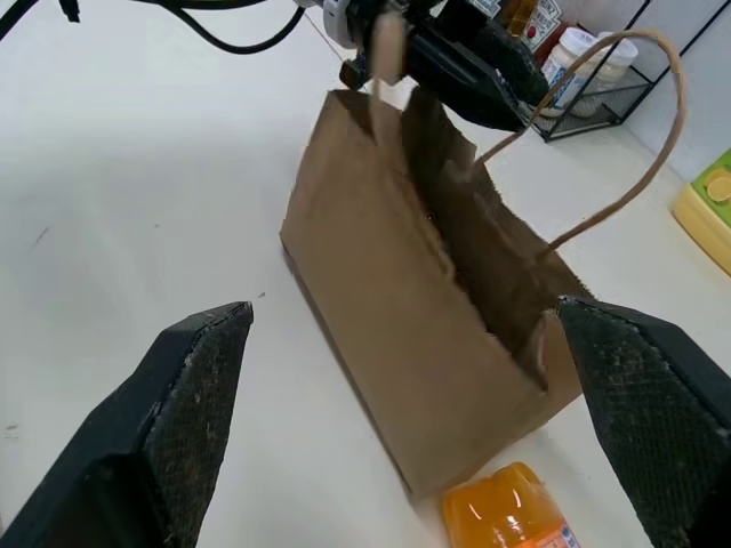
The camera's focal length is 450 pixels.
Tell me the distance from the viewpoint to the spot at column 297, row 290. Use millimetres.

Its depth is about 330 mm.

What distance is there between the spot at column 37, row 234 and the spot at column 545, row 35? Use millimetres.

Just about 632 mm.

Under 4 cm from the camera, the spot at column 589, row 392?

no

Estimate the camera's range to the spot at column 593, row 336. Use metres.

0.088 m from the camera.

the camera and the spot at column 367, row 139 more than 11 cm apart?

yes

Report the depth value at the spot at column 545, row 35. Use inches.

The spot at column 545, row 35 sits about 23.9 in away.

